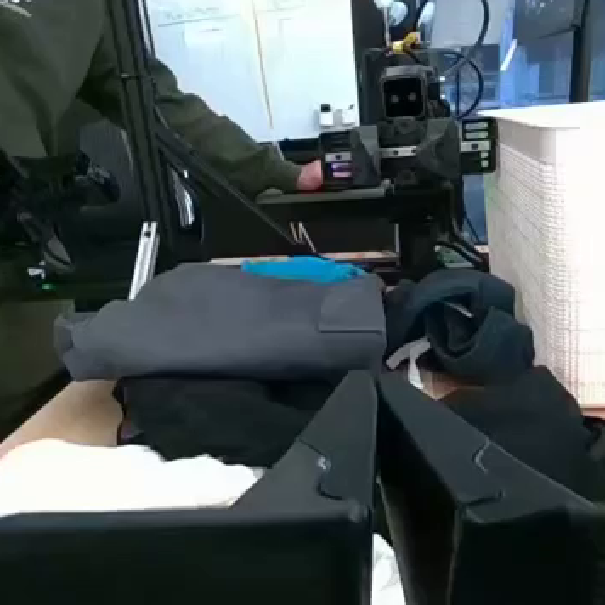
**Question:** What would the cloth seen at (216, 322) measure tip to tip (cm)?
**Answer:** 27.9 centimeters or so.

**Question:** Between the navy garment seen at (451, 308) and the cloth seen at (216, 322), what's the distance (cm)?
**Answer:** 19.9 centimeters or so.

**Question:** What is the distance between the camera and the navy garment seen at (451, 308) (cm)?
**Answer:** That's 47.9 centimeters.

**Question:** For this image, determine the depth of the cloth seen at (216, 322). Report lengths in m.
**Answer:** About 0.457 meters from the camera.

